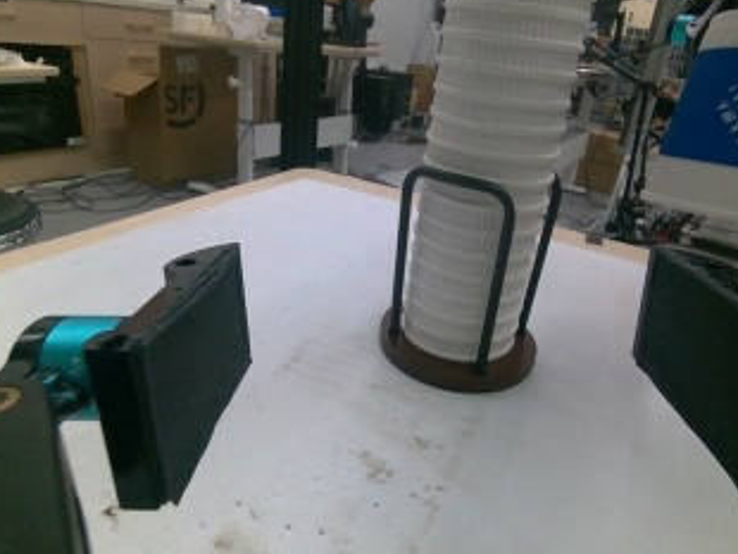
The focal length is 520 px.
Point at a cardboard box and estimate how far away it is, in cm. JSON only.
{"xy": [179, 101], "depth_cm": 238.3}
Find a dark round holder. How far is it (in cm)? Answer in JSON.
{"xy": [484, 376], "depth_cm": 31.4}
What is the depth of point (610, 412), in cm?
31.3
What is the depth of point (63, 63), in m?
2.34
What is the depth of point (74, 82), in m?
2.42
